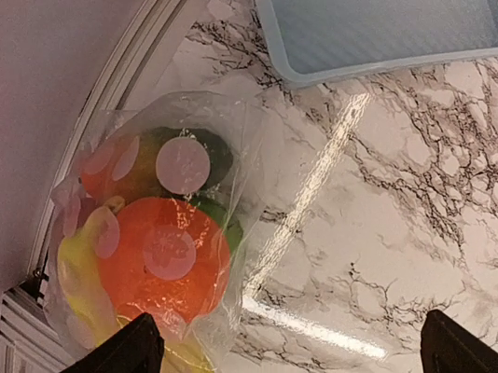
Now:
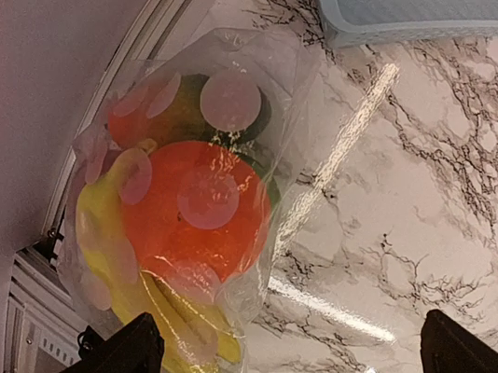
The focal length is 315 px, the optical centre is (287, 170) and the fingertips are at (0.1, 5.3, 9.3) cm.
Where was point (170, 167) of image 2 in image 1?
[134, 225]
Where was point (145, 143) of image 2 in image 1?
[113, 199]
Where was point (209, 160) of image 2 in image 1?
[167, 220]
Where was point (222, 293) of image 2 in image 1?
[190, 332]
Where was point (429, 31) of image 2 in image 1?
[382, 68]
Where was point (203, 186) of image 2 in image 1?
[164, 243]
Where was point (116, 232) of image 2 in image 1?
[93, 281]
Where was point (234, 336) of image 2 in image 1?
[206, 369]
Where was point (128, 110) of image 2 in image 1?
[97, 168]
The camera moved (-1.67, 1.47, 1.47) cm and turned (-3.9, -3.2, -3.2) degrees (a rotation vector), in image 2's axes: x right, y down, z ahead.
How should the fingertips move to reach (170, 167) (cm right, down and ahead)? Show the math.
In image 1: (134, 225)
Lens distortion: too large to triangulate
Depth: about 13.0 cm
Right of the camera: about -5.1 cm
Down from the camera: about -0.1 cm
From the fingertips = (right, down, depth) - fingertips = (-5.1, -0.1, 13.0) - (0.1, 5.3, 9.3) = (-5.2, -5.4, 3.7) cm
Between the fingers? no
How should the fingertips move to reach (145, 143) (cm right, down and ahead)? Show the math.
In image 1: (113, 199)
Lens distortion: too large to triangulate
Depth: about 14.0 cm
Right of the camera: about -6.8 cm
Down from the camera: about -1.3 cm
From the fingertips = (right, down, depth) - fingertips = (-6.8, -1.3, 14.0) - (0.1, 5.3, 9.3) = (-6.9, -6.6, 4.7) cm
Between the fingers? no
